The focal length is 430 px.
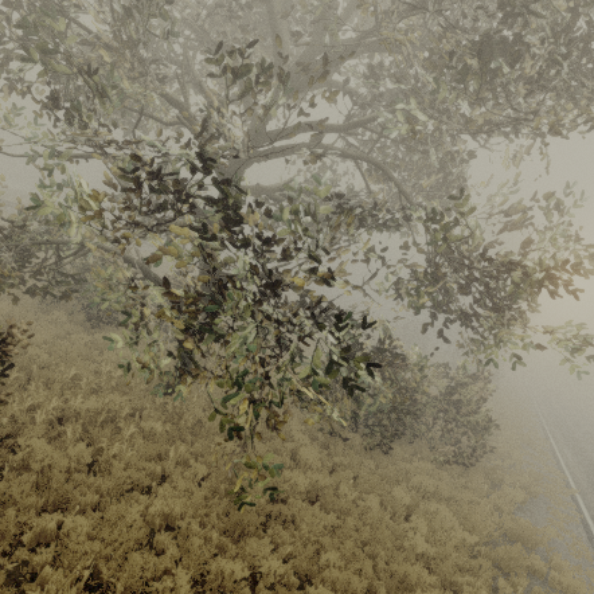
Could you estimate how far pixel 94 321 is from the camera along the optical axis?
1452 cm

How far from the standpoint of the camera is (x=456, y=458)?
572 inches

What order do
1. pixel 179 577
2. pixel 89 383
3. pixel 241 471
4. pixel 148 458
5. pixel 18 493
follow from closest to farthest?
pixel 179 577 → pixel 18 493 → pixel 148 458 → pixel 241 471 → pixel 89 383

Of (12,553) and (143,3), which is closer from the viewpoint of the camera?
(12,553)

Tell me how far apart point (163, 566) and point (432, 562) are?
17.5 ft

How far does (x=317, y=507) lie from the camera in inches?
343

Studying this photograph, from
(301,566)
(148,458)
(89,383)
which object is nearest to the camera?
(301,566)

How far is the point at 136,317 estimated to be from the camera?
7.65m

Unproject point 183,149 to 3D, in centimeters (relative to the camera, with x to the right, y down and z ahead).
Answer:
(-185, -238, 773)

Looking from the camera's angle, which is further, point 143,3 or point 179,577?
point 143,3

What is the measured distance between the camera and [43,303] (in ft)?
48.7

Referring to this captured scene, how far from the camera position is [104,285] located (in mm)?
8435

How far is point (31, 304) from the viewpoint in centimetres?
1525

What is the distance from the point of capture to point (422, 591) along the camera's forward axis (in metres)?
7.16

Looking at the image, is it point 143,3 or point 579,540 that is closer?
point 143,3

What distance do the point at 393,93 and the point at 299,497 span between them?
10.6 metres

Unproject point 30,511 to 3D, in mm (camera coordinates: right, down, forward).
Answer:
(-3809, 3119, 6172)

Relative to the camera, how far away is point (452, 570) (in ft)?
27.4

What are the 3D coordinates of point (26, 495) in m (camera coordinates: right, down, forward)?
(-4.18, 3.12, 6.70)

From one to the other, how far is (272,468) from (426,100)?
6591 mm

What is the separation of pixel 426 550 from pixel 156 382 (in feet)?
26.5

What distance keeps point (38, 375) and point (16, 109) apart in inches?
212
